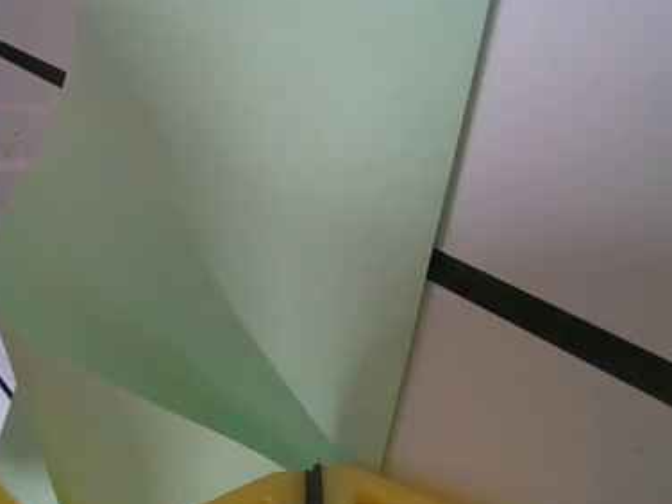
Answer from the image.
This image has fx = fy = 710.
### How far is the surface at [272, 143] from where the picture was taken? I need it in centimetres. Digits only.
10.1

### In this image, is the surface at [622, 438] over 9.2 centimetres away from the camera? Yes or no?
no

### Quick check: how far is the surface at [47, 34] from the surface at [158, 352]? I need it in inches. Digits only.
2.9

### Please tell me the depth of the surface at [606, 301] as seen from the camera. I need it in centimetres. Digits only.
6.9

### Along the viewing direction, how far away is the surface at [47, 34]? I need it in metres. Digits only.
0.149

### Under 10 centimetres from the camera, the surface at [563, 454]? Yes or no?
yes

